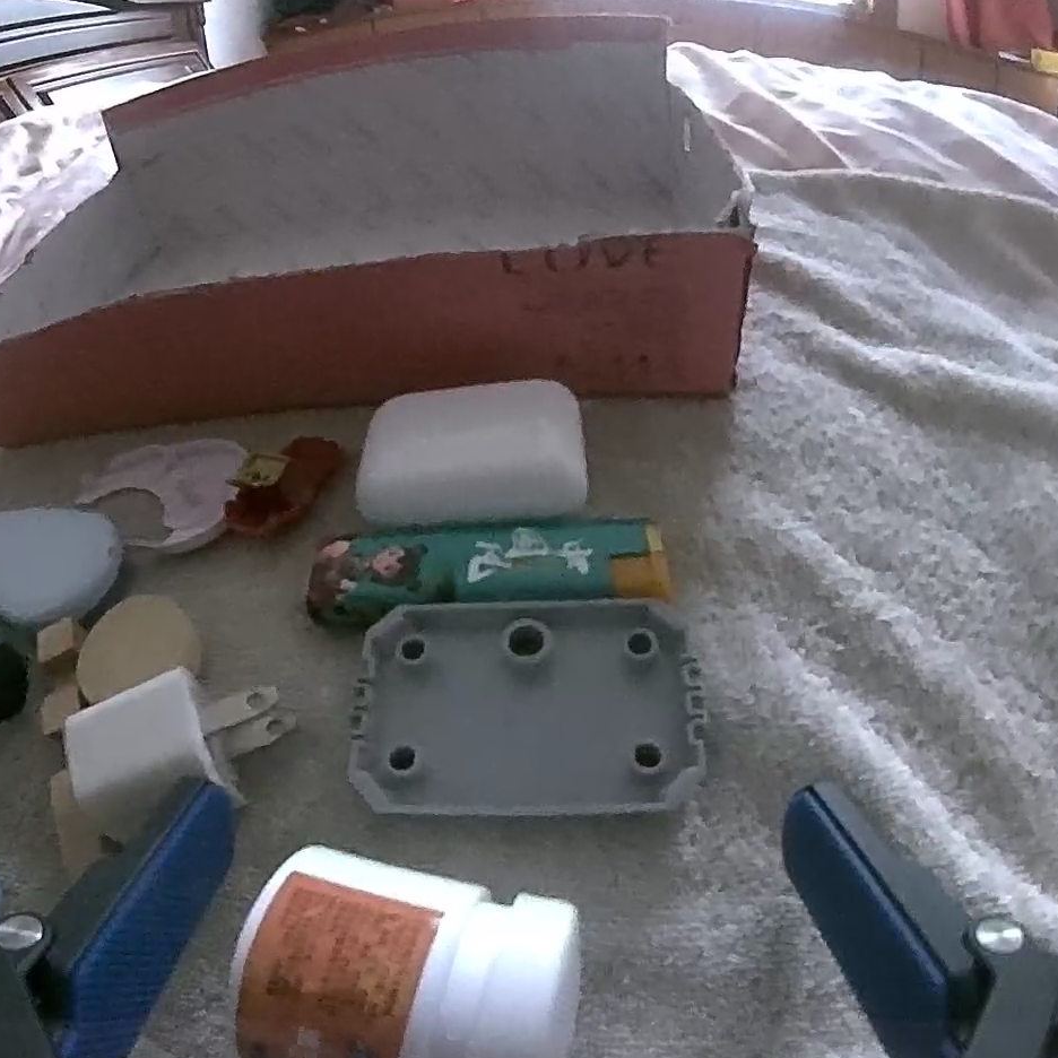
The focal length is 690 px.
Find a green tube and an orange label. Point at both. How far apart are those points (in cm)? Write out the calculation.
Green tube: at (488, 577), depth ≈ 14.4 cm
Orange label: at (397, 1003), depth ≈ 7.3 cm
Offset in the image plane ≈ 5.4 cm
Depth offset = 14.4 − 7.3 = 7.1 cm
Distance = √(offset in the image plane² + depth offset²) = √(5.4² + 7.1²) = 8.9 cm
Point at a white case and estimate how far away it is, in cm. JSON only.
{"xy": [471, 452], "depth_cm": 15.6}
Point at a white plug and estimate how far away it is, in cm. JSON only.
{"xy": [149, 746], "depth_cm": 11.3}
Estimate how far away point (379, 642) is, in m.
0.139
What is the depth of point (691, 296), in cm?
16.3
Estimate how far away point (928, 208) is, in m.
0.261
